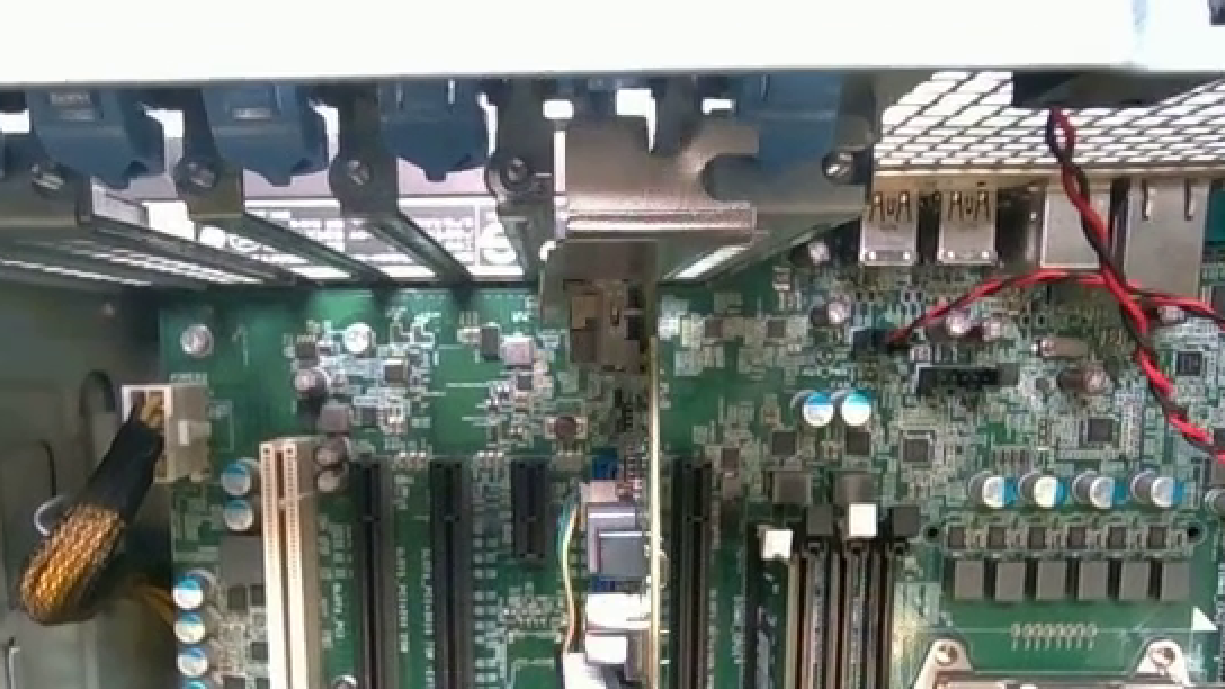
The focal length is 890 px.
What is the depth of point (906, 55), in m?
0.071
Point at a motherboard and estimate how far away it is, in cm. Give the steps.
Position in the image: (951, 566)
Opposite edges: (173, 534), (1221, 645)
Span in the image = √((1221 - 173)² + (645 - 534)²) = 1054 px
Actual span ≈ 27.5 cm
Distance from the camera = focal length × actual span / span in the image = 890 × 27.5 / 1054 = 23.2 cm
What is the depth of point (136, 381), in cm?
22.9
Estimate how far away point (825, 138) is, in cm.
10.3
